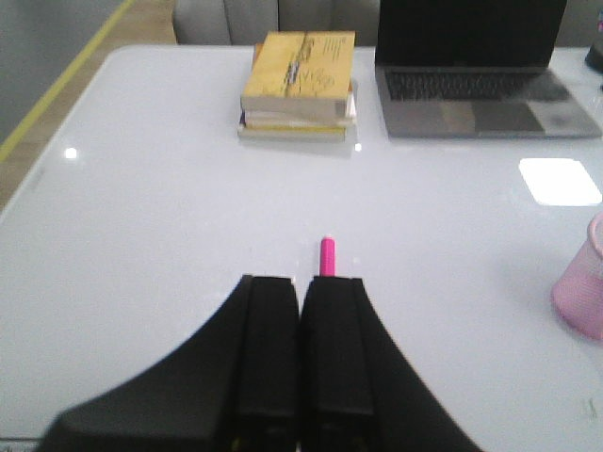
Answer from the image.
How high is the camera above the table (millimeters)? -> 388
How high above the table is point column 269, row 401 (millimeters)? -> 314
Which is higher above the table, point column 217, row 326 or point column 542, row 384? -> point column 217, row 326
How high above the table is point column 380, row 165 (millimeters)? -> 0
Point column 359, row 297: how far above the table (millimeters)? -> 299
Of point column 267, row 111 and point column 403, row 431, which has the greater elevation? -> point column 403, row 431
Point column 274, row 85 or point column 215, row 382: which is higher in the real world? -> point column 215, row 382
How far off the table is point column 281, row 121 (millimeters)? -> 27
